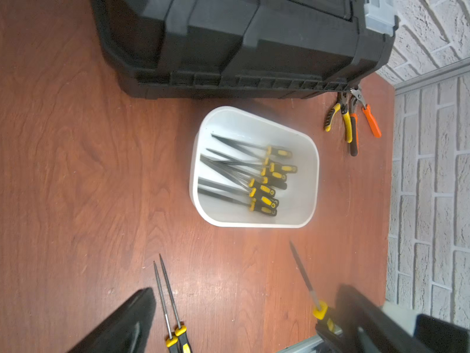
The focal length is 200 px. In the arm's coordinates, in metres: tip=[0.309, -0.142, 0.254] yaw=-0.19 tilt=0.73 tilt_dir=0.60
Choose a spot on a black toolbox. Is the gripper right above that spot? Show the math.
Black toolbox: pixel (181, 48)
Spot straight below the gripper: (161, 221)
Gap right in the picture ≈ -0.009 m, ignoring height (the point only appears right of the landing spot because of the viewpoint)
Gap up in the picture ≈ 0.162 m
Picture right, in the arm's axes = (cos(yaw), sin(yaw)) = (cos(-0.19), sin(-0.19)) = (0.982, -0.189)
Picture up, in the arm's axes = (-sin(yaw), cos(yaw)) = (0.189, 0.982)
Move = gap right × picture right + gap up × picture up = -0.009 × (0.982, -0.189) + 0.162 × (0.189, 0.982) = (0.022, 0.161) m
Target = tip + move = (0.309, -0.142) + (0.022, 0.161) = (0.331, 0.019) m
Length of the move = √(0.022² + 0.161²) = 0.162 m
Lined up (within 0.02 m)? 0.162 ≥ 0.02, so no
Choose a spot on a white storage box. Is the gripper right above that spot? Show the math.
White storage box: pixel (231, 123)
Spot straight below the gripper: (161, 221)
Gap right in the picture ≈ 0.104 m
Gap up in the picture ≈ 0.150 m
Picture right, in the arm's axes = (cos(yaw), sin(yaw)) = (cos(-0.19), sin(-0.19)) = (0.982, -0.189)
Picture up, in the arm's axes = (-sin(yaw), cos(yaw)) = (0.189, 0.982)
Move = gap right × picture right + gap up × picture up = 0.104 × (0.982, -0.189) + 0.150 × (0.189, 0.982) = (0.130, 0.128) m
Target = tip + move = (0.309, -0.142) + (0.130, 0.128) = (0.439, -0.014) m
Length of the move = √(0.130² + 0.128²) = 0.182 m
Lined up (within 0.02 m)? 0.182 ≥ 0.02, so no
